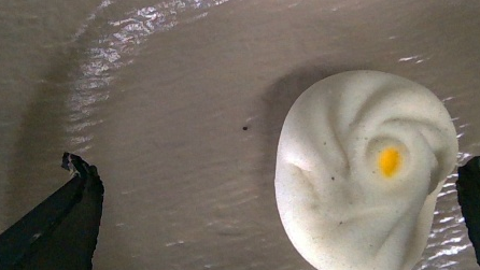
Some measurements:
Measured at the fingertips, my distance to the plate at x=154, y=34 is 0.071 m.
